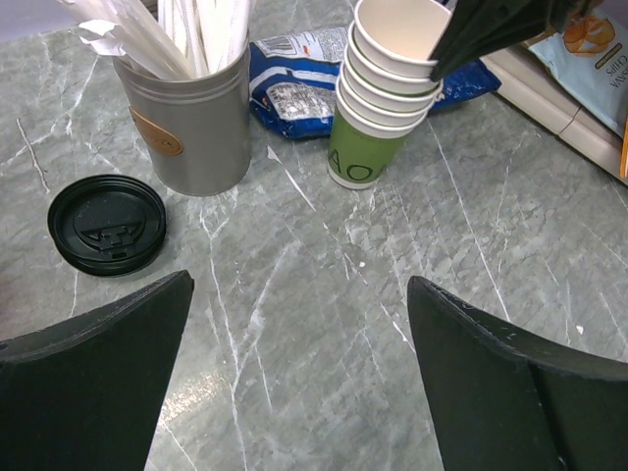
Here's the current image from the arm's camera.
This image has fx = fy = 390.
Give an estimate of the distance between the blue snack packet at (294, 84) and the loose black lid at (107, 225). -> I get 0.241 meters.
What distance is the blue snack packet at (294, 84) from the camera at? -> Its depth is about 0.421 meters.
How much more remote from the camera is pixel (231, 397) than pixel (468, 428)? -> 0.239 meters behind.
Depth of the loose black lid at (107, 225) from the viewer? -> I'd say 0.343 meters.
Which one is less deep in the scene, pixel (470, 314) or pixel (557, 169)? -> I'd say pixel (470, 314).
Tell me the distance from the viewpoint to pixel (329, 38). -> 0.484 meters.
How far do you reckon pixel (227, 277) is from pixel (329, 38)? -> I'd say 0.328 meters.
